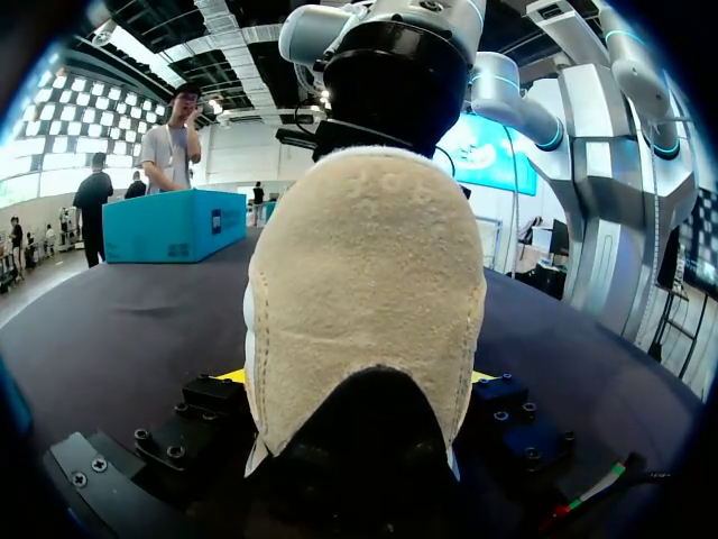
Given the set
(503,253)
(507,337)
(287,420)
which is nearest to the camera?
(287,420)

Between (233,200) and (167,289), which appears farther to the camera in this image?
(233,200)

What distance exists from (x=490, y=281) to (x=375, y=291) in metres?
0.43

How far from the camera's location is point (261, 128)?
17.957 feet

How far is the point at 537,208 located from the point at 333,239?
332.2cm

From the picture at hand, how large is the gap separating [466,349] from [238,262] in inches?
16.89

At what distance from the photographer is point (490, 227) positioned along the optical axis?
3.00m

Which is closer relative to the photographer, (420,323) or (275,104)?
(420,323)

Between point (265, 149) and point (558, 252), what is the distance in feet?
22.71

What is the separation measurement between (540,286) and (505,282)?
216.8cm

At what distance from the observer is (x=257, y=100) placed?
4204mm

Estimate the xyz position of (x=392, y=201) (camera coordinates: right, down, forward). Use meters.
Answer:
(0.008, -0.017, 0.053)

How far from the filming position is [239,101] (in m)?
4.49

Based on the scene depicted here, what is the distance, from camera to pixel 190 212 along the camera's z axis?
0.34 m

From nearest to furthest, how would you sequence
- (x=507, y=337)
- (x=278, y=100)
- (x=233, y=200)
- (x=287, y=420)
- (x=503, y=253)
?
1. (x=287, y=420)
2. (x=507, y=337)
3. (x=233, y=200)
4. (x=503, y=253)
5. (x=278, y=100)

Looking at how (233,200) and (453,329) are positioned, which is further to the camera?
(233,200)

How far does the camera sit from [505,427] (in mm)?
48

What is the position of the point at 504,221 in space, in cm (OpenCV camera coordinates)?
(204.8, -73.9, 279.0)

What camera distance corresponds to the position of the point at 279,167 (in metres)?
5.88

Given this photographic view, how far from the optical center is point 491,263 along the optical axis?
10.162 ft

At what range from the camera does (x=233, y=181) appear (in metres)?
5.65

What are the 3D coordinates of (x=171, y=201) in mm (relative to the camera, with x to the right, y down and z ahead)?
(-348, -137, 328)

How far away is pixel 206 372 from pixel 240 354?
3.2cm
